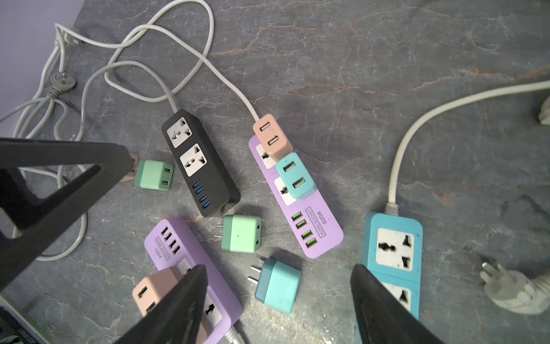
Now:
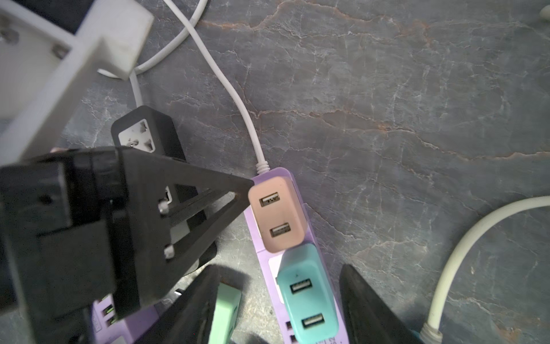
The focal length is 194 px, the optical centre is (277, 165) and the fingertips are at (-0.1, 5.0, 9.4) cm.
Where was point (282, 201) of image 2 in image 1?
[272, 125]
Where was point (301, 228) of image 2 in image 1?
[284, 136]
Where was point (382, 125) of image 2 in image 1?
[336, 87]
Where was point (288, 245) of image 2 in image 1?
[278, 147]
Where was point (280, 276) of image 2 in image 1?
[277, 166]
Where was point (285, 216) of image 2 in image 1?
[275, 132]
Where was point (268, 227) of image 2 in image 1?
[266, 141]
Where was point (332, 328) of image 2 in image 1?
[310, 184]
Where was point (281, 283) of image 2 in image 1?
[278, 169]
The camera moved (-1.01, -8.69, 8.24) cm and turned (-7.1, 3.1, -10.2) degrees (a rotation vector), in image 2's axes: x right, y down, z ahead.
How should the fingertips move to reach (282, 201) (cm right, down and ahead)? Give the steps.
Same point in image 1: (272, 125)
Lens distortion: small
Corrected for the turn = (272, 125) rotated by (7.1, -3.1, 10.2) degrees = (271, 98)
Disparity in y = 98 - 201 = -103 px
Pixels from centre = 98 - 165 = -67 px
Depth = (focal length · move down - pixels from centre · move ahead) / disparity = (194 · (-8.69) - (-67) · 8.24) / (-103) = (-1685.86 - (-552.08)) / (-103) = -1133.78 / (-103) = 11.0 cm
Right of the camera ≈ 0.3 cm
Down from the camera ≈ 1.9 cm
From the fingertips = (right, down, depth) - fingertips = (0.3, 1.9, 11.0) - (-0.1, 5.0, 9.4) = (0.4, -3.1, 1.6) cm
Between the fingers? no
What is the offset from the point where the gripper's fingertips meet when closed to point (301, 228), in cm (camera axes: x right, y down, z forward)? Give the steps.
Same point in image 1: (284, 136)
Lens distortion: small
Corrected for the turn = (284, 136) rotated by (7.1, -3.1, 10.2) degrees = (281, 112)
Disparity in y = 112 - 228 = -116 px
Pixels from centre = 112 - 165 = -53 px
Depth = (focal length · move down - pixels from centre · move ahead) / disparity = (194 · (-8.69) - (-53) · 8.24) / (-116) = (-1685.86 - (-436.72)) / (-116) = -1249.14 / (-116) = 10.8 cm
Right of the camera ≈ 1.3 cm
Down from the camera ≈ 3.3 cm
From the fingertips = (right, down, depth) - fingertips = (1.3, 3.3, 10.8) - (-0.1, 5.0, 9.4) = (1.4, -1.7, 1.4) cm
Between the fingers? no
